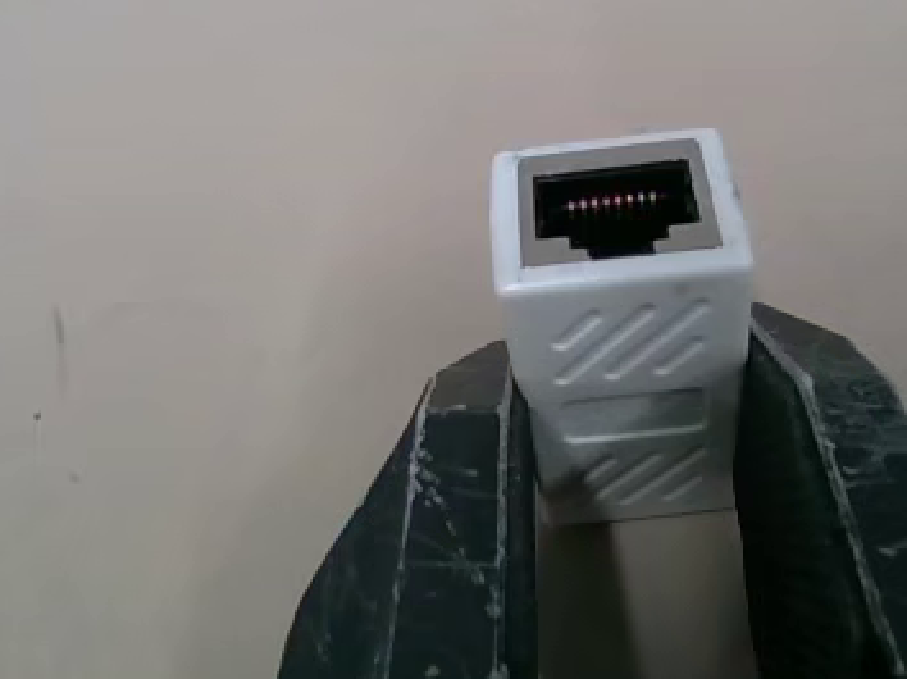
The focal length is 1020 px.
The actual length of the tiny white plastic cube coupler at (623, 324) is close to 4 cm.
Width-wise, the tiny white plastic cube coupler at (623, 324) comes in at 2 cm.
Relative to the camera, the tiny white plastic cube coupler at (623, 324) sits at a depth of 8 cm.
